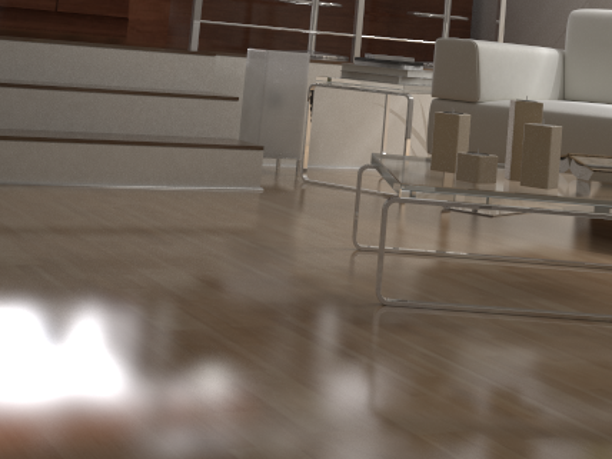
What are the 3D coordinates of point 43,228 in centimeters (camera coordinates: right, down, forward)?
(-66, -1, 329)

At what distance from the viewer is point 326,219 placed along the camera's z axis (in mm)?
3868

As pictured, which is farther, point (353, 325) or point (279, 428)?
point (353, 325)

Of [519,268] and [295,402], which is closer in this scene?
[295,402]

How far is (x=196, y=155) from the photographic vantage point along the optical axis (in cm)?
432

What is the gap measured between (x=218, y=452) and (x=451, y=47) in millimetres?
2647

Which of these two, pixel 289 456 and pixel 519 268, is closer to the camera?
pixel 289 456

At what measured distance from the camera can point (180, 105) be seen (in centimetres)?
453

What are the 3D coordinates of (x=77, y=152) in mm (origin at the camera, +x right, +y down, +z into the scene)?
(-735, -250, 4131)

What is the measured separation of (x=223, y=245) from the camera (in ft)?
10.7

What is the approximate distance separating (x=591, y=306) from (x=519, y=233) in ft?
3.49

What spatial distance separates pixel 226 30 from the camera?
647 cm

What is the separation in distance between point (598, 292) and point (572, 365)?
0.76 meters

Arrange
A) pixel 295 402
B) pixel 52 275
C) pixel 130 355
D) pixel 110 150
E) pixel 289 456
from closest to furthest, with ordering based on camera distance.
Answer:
pixel 289 456 < pixel 295 402 < pixel 130 355 < pixel 52 275 < pixel 110 150

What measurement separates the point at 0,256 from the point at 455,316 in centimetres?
100

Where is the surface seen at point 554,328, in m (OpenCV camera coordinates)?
(0.50, 0.19, 2.60)

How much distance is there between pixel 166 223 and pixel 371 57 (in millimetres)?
1477

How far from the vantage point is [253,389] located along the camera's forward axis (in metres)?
2.00

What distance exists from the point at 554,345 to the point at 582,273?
863 mm

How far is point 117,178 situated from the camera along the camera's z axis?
4206 millimetres

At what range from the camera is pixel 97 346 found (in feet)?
7.14

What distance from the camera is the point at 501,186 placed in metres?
2.76

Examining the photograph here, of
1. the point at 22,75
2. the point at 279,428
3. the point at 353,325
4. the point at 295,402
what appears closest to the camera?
the point at 279,428
